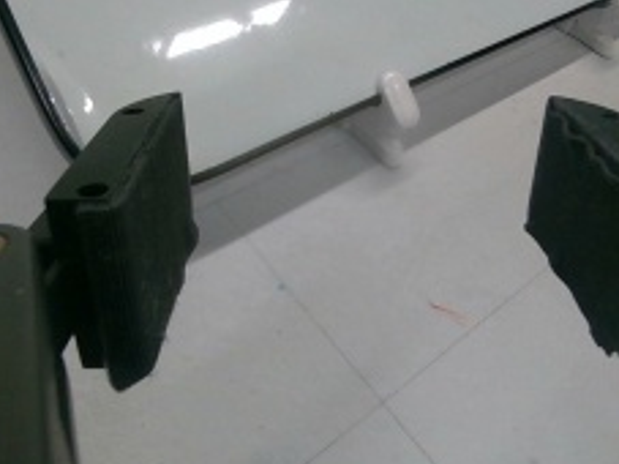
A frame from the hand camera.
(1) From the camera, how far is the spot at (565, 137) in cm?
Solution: 10.1 cm
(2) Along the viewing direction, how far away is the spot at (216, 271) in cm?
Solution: 20.2 cm
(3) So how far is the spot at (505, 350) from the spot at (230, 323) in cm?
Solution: 9.3 cm
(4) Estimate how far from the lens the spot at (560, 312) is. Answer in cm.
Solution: 21.3 cm
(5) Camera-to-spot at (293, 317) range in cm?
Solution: 19.6 cm
